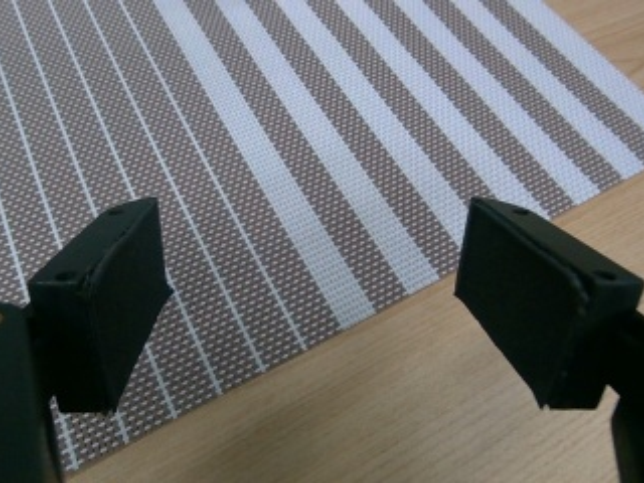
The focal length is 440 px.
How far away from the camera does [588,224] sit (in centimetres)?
15.0

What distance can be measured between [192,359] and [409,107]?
11.5 cm

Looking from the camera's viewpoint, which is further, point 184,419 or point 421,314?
point 421,314

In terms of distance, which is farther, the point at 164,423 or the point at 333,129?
the point at 333,129

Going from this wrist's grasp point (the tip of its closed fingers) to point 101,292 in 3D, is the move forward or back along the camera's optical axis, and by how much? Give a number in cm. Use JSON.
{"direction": "back", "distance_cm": 3.7}

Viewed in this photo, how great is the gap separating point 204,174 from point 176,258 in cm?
3.1

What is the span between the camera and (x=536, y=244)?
0.085 metres

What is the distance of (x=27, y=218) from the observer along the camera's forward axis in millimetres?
128

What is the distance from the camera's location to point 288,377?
0.388ft

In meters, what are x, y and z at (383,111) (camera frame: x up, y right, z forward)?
(0.047, 0.022, 0.161)

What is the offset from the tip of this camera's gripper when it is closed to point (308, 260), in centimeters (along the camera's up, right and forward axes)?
(-1.0, 0.0, 2.6)

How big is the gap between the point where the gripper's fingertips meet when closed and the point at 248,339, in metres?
0.038

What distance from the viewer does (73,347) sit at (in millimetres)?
70

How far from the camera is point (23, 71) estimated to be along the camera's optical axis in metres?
0.152

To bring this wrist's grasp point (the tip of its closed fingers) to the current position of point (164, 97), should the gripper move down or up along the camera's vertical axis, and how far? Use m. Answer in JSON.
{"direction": "up", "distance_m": 0.048}

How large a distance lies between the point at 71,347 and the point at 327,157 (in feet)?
0.336

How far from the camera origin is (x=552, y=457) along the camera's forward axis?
118 mm

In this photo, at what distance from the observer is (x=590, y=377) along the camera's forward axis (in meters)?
0.079

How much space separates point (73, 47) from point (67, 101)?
0.027m

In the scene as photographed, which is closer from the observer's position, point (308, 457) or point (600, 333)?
point (600, 333)

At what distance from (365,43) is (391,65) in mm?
15

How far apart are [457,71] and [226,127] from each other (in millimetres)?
93

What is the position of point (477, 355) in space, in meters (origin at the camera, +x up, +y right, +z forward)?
(-0.032, 0.044, 0.127)

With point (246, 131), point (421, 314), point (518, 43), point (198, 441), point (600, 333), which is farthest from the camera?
point (518, 43)

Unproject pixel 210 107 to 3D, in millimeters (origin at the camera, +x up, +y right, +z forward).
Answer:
(48, -40, 154)

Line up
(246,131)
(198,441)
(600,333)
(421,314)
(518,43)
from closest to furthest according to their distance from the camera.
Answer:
(600,333), (198,441), (421,314), (246,131), (518,43)

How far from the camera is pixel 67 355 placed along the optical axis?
7.0cm
